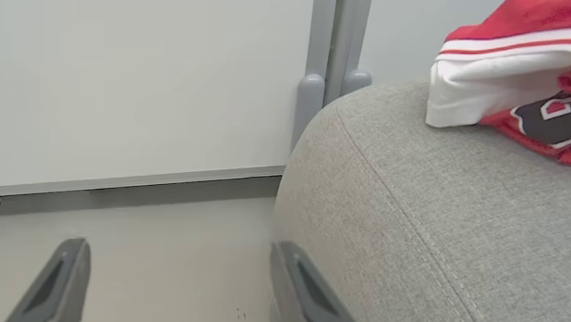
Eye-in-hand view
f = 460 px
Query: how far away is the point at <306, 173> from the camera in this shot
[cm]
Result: ~43.9 cm.
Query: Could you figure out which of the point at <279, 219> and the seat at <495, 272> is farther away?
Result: The point at <279, 219>.
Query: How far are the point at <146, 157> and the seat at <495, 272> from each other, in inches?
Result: ~24.0 in.
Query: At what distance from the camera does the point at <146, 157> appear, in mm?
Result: ~763 mm.
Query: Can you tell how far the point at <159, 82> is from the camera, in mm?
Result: ~705 mm.
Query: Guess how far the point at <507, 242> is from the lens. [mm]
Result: ~280 mm.
